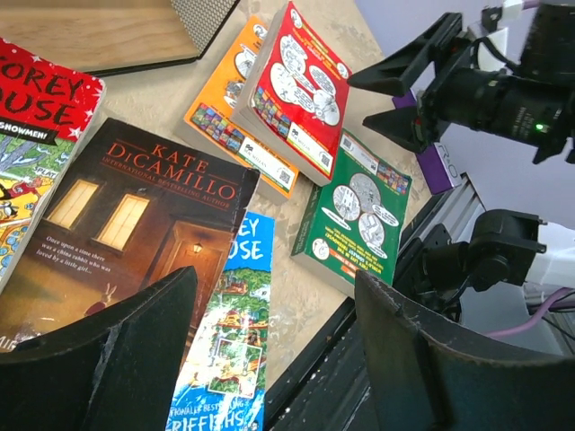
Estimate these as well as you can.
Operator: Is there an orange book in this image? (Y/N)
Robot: Y
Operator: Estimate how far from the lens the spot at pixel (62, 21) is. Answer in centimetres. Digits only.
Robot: 27.6
